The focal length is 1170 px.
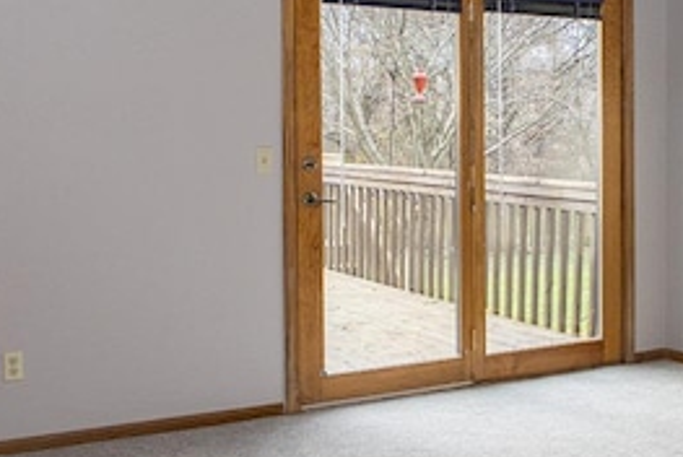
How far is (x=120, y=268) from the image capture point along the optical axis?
4.72 m

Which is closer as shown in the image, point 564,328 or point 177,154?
point 177,154

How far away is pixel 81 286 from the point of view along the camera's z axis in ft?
15.3

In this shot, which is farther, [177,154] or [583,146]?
[583,146]

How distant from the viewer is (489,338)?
546 centimetres

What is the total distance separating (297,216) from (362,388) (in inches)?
31.9

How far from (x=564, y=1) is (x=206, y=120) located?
72.4 inches

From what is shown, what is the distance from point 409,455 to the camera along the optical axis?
433cm

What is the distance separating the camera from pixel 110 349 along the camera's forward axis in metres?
4.73

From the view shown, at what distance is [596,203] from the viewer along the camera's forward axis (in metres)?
5.64

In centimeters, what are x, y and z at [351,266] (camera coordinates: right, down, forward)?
(5, 16, 513)

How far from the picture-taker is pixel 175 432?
480 cm

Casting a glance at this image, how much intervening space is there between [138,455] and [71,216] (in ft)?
3.03

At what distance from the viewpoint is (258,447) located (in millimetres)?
4523

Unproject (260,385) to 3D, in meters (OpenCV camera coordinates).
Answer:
(-0.32, 0.64, 4.99)

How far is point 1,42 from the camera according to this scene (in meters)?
4.48

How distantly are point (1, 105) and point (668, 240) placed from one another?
10.5 ft

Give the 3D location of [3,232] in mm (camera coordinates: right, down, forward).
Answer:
(-1211, 4, 4538)

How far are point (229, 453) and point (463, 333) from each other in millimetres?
1365

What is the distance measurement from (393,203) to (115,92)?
4.22ft

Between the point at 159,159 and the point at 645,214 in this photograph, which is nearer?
the point at 159,159
